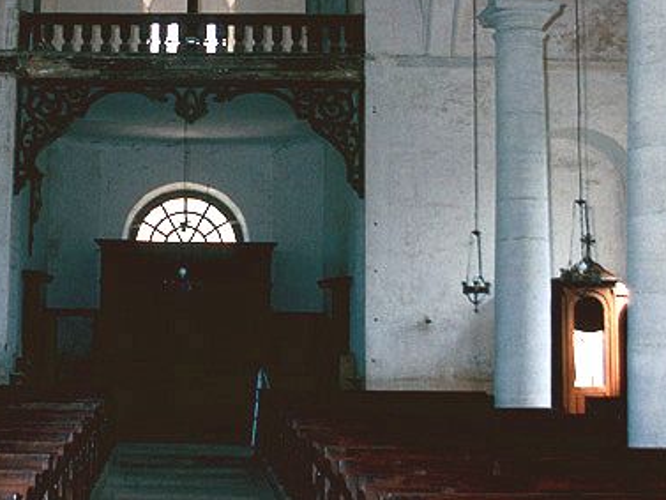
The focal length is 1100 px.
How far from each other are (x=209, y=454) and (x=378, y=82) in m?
5.94

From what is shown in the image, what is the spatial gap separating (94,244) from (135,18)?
6370mm

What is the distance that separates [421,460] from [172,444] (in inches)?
377

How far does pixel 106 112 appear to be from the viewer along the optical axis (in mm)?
19081

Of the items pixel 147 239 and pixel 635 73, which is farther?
pixel 147 239

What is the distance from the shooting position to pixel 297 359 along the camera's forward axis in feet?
64.5

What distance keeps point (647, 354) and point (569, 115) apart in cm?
966

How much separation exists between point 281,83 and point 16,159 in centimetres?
407

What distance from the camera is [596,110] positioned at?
16835 millimetres

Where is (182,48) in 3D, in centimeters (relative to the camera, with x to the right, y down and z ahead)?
(-222, -299, 1607)

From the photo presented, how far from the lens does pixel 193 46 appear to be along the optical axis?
16.0 metres

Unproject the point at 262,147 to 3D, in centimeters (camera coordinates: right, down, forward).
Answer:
(-142, -206, 2197)

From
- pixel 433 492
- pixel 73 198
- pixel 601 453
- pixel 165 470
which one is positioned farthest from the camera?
pixel 73 198

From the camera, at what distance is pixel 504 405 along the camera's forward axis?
11.8 metres

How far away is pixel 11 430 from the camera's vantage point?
8687 millimetres

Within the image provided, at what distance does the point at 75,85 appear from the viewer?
15.9 metres

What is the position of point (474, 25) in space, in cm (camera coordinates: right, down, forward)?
(198, -318, 1574)

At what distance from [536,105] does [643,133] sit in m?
4.14

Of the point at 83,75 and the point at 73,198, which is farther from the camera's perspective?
the point at 73,198

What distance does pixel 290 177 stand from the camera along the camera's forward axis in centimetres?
2198

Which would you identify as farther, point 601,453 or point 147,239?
point 147,239

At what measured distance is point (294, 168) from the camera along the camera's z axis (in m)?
22.0

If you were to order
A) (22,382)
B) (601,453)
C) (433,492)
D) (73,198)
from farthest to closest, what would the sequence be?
(73,198) > (22,382) > (601,453) > (433,492)
